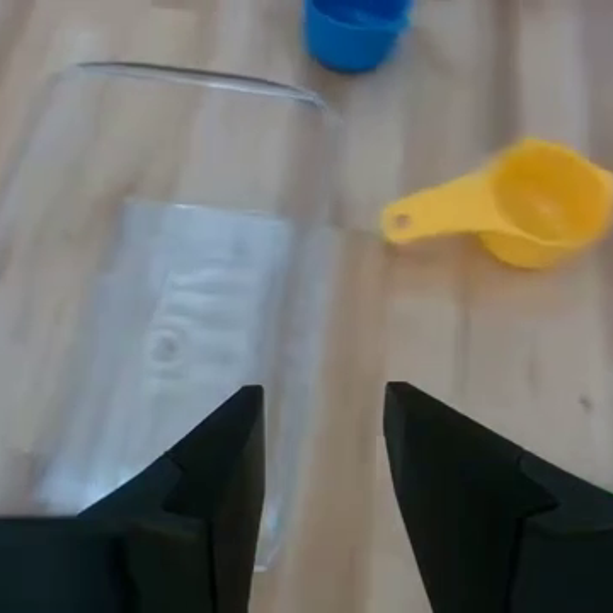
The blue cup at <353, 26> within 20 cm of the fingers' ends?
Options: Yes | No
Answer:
No
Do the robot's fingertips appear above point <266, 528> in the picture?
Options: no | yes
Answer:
yes
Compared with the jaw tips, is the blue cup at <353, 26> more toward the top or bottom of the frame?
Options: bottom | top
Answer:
top
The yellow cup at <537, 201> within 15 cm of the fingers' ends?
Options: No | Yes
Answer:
No
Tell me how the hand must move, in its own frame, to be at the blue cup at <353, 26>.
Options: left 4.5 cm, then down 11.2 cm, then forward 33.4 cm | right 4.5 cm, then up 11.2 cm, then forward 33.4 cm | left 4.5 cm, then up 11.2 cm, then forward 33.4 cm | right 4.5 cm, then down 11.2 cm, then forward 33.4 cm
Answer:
right 4.5 cm, then up 11.2 cm, then forward 33.4 cm
